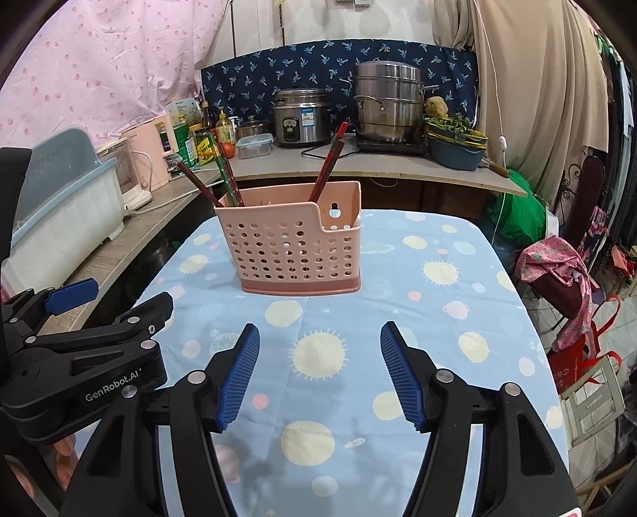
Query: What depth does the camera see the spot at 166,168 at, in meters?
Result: 0.684m
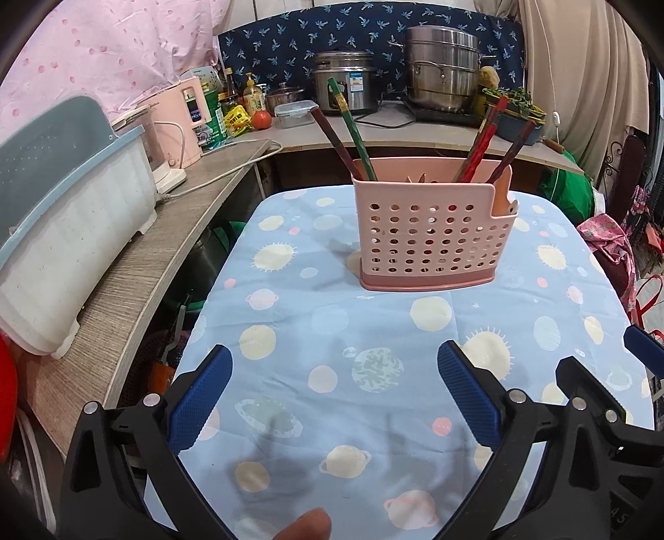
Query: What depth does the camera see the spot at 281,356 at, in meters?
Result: 0.265m
